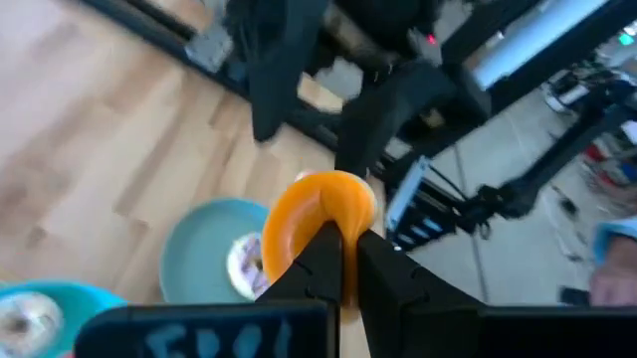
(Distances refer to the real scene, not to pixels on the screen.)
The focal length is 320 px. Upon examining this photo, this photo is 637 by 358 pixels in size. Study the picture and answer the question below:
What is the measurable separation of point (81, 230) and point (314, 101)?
1.522 feet

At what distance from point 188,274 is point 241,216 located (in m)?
0.106

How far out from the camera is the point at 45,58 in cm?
40.7

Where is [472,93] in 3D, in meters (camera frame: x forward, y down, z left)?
(0.180, -0.050, -0.085)

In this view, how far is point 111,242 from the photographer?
13.54 inches

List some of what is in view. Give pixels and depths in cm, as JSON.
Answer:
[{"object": "small orange donut", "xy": [317, 211], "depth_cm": 10.4}]

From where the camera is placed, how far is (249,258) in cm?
38.8

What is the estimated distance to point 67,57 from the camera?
1.391ft

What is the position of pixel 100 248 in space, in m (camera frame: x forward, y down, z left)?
(0.335, 0.068, 0.232)

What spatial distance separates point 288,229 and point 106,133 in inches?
15.78

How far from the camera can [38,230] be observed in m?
0.314

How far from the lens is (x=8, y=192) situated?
1.037 ft

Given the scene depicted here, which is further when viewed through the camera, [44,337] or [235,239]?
[235,239]

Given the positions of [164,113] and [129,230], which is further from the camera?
[164,113]

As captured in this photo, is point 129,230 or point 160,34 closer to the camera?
point 129,230

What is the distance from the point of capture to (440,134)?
205 millimetres

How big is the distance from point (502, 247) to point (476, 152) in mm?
918

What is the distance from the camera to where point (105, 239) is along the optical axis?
1.122ft
